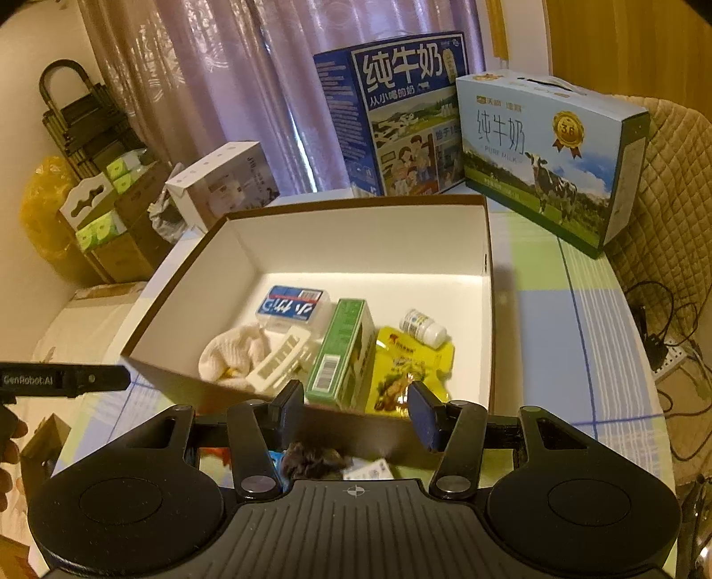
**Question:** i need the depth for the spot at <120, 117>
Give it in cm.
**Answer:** 133.6 centimetres

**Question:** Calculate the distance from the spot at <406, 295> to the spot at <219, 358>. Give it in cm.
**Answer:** 23.3 centimetres

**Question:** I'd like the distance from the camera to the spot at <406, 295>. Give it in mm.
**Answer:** 408 millimetres

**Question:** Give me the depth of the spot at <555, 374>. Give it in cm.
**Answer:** 29.1 centimetres

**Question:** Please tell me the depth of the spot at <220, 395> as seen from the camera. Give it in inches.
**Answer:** 9.5 inches

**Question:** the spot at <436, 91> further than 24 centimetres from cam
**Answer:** yes

